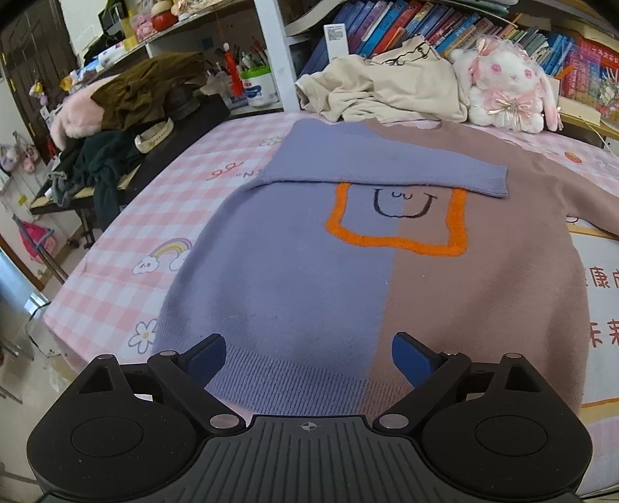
depth to the black table @ (x=183, y=137): 534 mm
depth to the pink checked bed sheet @ (x=135, y=232): 360 mm
depth to the plush rabbit @ (x=507, y=89): 333 mm
depth to the spot at pixel (x=301, y=321): 211 mm
depth to the sweater @ (x=310, y=271): 242 mm
depth to the spot at pixel (x=458, y=113): 398 mm
